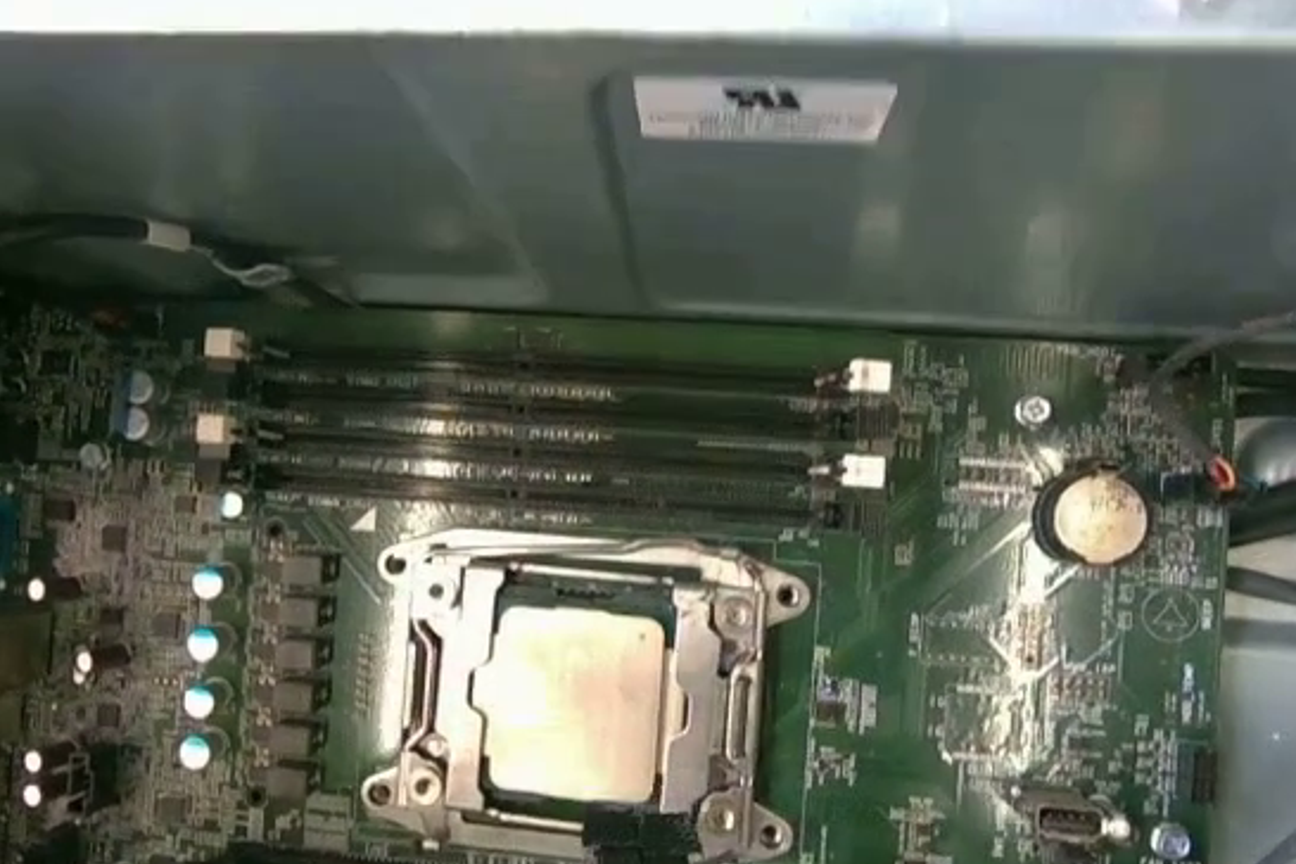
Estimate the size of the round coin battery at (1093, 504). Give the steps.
Actual size: about 2.3 cm
Edge pixels: (1083, 563), (1101, 461)
Apparent size = sqrt((1101 - 1083)^2 + (563 - 461)^2) = 104 px
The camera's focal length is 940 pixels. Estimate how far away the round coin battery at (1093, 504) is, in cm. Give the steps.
Distance from the camera = focal length * actual size / apparent size = 940 * 2.3 / 104 = 20.8 cm
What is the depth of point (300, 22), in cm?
8.0
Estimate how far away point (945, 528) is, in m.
0.219
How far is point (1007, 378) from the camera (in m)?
0.218
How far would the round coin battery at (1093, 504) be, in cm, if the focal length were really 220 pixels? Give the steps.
Distance from the camera = focal length * actual size / apparent size = 220 * 2.3 / 104 = 4.9 cm
